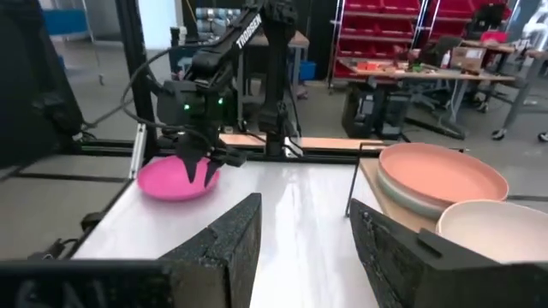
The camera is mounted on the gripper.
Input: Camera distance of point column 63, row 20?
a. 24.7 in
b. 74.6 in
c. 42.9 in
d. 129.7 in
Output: d
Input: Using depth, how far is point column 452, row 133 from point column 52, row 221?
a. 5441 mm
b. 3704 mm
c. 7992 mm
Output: b
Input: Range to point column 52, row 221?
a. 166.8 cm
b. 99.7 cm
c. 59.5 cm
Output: a
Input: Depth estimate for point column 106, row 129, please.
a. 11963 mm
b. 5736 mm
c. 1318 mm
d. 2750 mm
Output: d
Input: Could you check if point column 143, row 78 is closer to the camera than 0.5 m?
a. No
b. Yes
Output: a
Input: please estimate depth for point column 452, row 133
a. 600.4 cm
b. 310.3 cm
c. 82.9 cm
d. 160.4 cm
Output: b
